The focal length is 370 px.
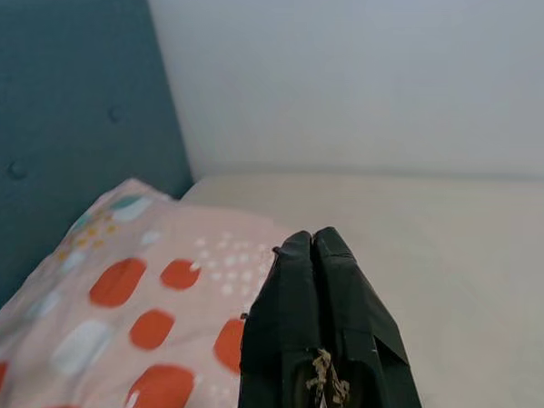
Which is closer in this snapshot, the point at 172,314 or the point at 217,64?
the point at 172,314

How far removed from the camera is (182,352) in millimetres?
360

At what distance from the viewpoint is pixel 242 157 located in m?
0.887

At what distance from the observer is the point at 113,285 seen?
40.3cm

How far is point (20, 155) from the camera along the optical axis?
1.519ft

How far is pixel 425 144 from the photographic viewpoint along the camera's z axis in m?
0.802

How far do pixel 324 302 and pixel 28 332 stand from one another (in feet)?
1.264

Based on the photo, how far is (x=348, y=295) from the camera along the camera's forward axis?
74 millimetres

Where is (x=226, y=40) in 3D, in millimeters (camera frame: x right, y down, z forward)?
(-97, -346, 769)

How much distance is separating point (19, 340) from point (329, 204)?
0.565 m

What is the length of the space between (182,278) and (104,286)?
3.25 inches

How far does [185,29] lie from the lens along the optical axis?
0.771 metres

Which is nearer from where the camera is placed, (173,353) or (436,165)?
(173,353)

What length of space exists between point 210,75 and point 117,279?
21.21 inches

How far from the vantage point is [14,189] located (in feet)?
1.492

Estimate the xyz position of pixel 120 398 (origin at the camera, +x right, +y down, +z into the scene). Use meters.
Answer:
(-0.133, 0.170, 0.322)

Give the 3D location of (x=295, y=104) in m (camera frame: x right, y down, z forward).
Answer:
(0.051, -0.218, 0.802)

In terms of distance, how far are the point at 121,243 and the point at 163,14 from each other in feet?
1.778

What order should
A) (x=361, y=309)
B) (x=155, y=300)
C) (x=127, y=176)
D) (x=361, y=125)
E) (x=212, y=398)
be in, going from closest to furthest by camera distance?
(x=361, y=309)
(x=212, y=398)
(x=155, y=300)
(x=127, y=176)
(x=361, y=125)

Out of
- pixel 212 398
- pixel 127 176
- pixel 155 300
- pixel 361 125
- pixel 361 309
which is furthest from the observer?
pixel 361 125

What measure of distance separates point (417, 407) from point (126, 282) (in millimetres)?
399

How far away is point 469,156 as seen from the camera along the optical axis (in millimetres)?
801

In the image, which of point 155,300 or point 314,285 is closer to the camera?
point 314,285
